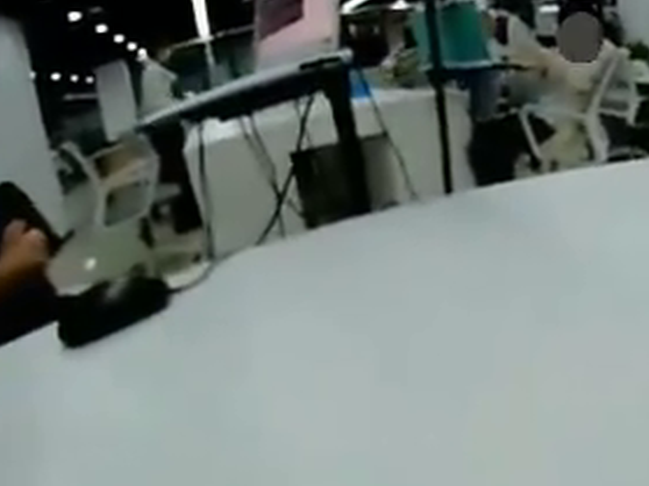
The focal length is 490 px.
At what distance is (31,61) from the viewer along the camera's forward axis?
4.356 meters

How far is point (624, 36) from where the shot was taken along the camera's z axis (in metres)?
4.323

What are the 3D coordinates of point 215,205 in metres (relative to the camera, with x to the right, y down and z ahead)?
(-0.440, -0.161, 1.961)

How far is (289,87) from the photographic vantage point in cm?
60.5

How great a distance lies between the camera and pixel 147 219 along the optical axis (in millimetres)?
2956

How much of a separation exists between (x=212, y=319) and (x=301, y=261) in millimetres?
104

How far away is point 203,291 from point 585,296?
1.014 feet

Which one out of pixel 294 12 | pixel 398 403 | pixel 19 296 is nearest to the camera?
pixel 398 403

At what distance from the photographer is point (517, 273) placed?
33.9 centimetres

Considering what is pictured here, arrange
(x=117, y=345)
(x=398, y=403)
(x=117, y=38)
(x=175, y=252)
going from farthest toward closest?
(x=117, y=38), (x=175, y=252), (x=117, y=345), (x=398, y=403)

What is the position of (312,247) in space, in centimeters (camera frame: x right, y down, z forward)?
(-1.1, 0.4, 46.7)

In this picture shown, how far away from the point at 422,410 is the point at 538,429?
0.188ft

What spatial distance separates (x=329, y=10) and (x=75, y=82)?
5.392 meters

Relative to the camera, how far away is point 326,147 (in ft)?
6.623

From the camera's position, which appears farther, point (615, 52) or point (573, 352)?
point (615, 52)

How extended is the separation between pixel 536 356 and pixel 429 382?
6.1 cm

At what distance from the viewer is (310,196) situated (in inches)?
86.21

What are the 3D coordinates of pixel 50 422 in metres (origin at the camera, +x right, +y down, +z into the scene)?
(-0.192, 0.108, 0.283)

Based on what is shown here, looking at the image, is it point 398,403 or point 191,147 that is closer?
point 398,403

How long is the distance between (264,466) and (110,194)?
9.121 ft

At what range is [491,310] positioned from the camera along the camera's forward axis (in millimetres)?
296

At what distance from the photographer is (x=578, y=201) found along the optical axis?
0.468m

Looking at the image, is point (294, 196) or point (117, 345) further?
point (294, 196)
